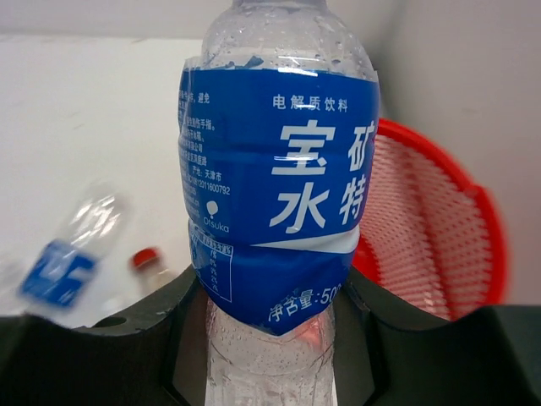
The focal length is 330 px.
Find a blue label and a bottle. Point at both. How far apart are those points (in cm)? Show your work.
Blue label: pixel (276, 144), depth ≈ 7.7 cm
Bottle: pixel (279, 101), depth ≈ 7.4 cm
Difference in the image plane ≈ 0.9 cm
Depth difference = 7.7 - 7.4 = 0.3 cm
Straight-line distance = √(difference in the image plane² + depth difference²) = √(0.9² + 0.3²) = 0.9 cm
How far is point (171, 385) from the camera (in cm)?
7.7
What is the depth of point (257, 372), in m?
0.136
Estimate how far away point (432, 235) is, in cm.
38.7
